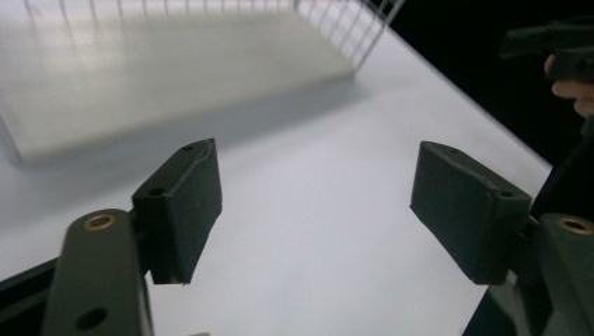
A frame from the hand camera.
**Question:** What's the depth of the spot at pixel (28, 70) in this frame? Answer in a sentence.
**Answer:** The range from the camera to the spot at pixel (28, 70) is 9.5 inches.

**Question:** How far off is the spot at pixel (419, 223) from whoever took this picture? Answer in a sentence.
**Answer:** The estimated depth of the spot at pixel (419, 223) from the camera is 12.9 inches.

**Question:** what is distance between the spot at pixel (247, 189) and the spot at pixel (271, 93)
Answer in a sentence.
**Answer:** A string stretched from the spot at pixel (247, 189) to the spot at pixel (271, 93) would measure 4.9 inches.

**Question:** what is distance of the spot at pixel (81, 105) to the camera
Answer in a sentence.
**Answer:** The spot at pixel (81, 105) has a depth from the camera of 9.4 inches.

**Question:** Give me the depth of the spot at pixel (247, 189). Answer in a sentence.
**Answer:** The distance between the lens and the spot at pixel (247, 189) is 10.6 inches.

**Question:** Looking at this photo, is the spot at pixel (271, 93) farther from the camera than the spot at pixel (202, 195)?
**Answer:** Yes

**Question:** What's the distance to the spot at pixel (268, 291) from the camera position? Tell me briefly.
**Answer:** The depth of the spot at pixel (268, 291) is 8.8 inches.

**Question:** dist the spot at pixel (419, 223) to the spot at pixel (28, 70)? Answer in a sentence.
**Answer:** The spot at pixel (419, 223) and the spot at pixel (28, 70) are 15.0 inches apart.

